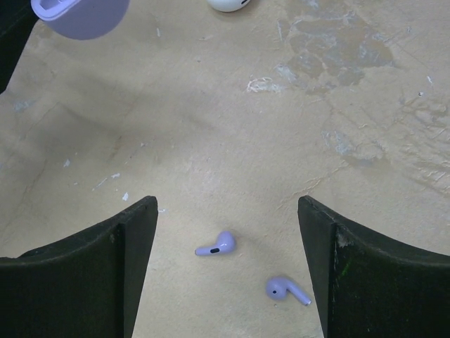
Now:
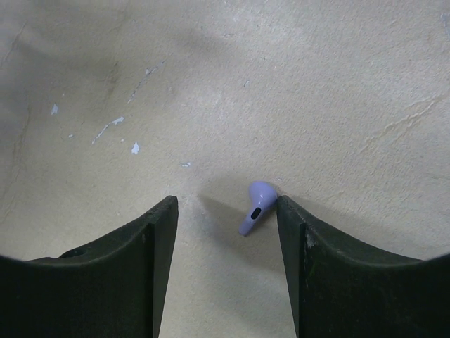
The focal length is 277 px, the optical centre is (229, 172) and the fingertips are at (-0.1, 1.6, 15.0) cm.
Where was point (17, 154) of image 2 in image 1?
[27, 194]
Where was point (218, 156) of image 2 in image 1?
[185, 206]
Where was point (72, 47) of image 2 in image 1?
[89, 122]
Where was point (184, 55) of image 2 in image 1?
[169, 137]
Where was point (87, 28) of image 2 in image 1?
[103, 112]
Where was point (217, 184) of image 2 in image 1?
[183, 226]
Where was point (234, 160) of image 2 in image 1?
[196, 209]
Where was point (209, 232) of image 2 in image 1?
[174, 262]
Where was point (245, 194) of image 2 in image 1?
[201, 234]
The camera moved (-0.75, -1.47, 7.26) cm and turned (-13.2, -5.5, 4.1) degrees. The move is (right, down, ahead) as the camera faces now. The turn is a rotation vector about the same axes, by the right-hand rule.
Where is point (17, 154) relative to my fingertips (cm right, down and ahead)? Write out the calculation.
Match in image 1: (27, 194)
Lens distortion: small
Corrected for the turn = (27, 194) rotated by (13.2, 5.5, -4.1) degrees = (64, 143)
Disparity in x = 64 - 17 = 47 px
Pixels from centre = 64 - 229 = -165 px
Depth = (focal length × move right - pixels from centre × move ahead) / disparity = (277 × (-0.75) - (-165) × 7.26) / 47 = (-207.75 - (-1197.9)) / 47 = 990.15 / 47 = 21.1 cm
Right of the camera ≈ -16.4 cm
Down from the camera ≈ -1.4 cm
From the fingertips = (right, down, depth) - fingertips = (-16.4, -1.4, 21.1) - (-0.1, 1.6, 15.0) = (-16.3, -3.0, 6.1) cm
Between the fingers? no
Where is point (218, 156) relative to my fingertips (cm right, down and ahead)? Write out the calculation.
Match in image 1: (185, 206)
Lens distortion: small
Corrected for the turn = (185, 206) rotated by (13.2, 5.5, -4.1) degrees = (212, 144)
Disparity in y = 144 - 156 = -12 px
Pixels from centre = 144 - 172 = -28 px
Depth = (focal length × move down - pixels from centre × move ahead) / disparity = (277 × (-1.47) - (-28) × 7.26) / (-12) = (-407.19 - (-203.28)) / (-12) = -203.91 / (-12) = 17.0 cm
Right of the camera = (x - centre x) × depth / focal length = (218 - 229) × 17.0 / 277 = -0.7 cm
Down from the camera = (y - centre y) × depth / focal length = (156 - 172) × 17.0 / 277 = -1.0 cm
From the fingertips = (right, down, depth) - fingertips = (-0.7, -1.0, 17.0) - (-0.1, 1.6, 15.0) = (-0.6, -2.6, 2.0) cm
Between the fingers? no
